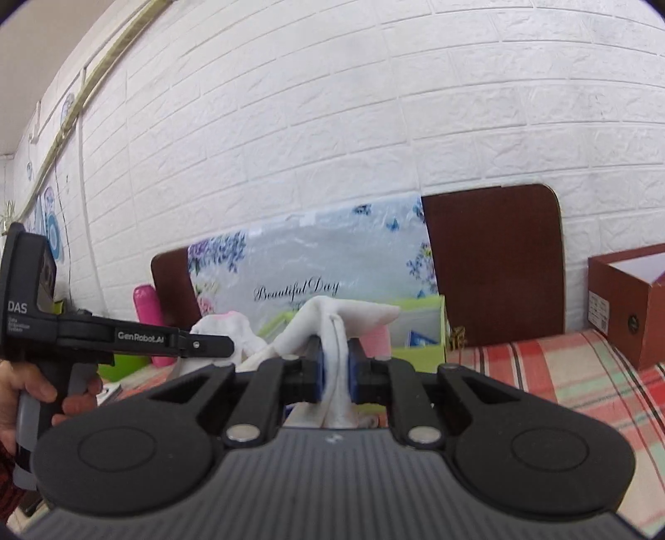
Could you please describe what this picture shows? A black gripper holds up a white cloth in front of a plaid-covered surface with a green container, a pink bottle and a reddish-brown box, while a hand holds another device at the left and a white brick-patterned wall stands behind.
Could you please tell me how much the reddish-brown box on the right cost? Sorry, I can't tell its price from a photo.
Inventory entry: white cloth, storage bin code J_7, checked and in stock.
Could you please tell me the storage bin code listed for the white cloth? J_7
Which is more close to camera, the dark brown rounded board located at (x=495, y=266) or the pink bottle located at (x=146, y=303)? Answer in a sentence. When the dark brown rounded board located at (x=495, y=266) and the pink bottle located at (x=146, y=303) are compared by distance to the camera, the closer is the dark brown rounded board.
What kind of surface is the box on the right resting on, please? A plaid, multicoloured cloth
